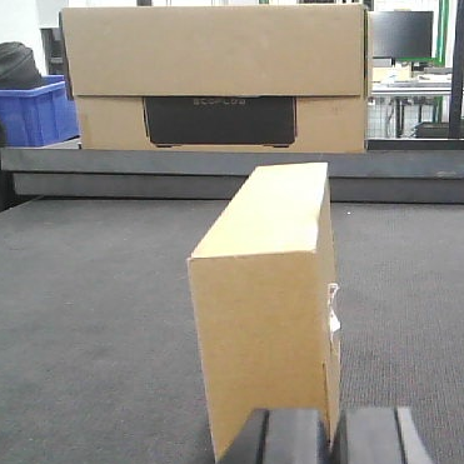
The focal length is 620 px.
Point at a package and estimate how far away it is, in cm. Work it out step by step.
Location: (268, 78)
Edge pixels: (70, 81), (367, 77)
Apparent size = sqrt((367 - 70)^2 + (81 - 77)^2) = 297 px
Real size ≈ 45.2 cm
Depth = focal length * real size / apparent size = 620 * 45.2 / 297 = 94.4 cm
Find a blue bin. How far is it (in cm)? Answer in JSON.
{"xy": [38, 118], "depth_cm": 156.8}
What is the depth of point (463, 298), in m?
0.598
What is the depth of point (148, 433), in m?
0.391
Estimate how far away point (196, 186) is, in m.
0.977
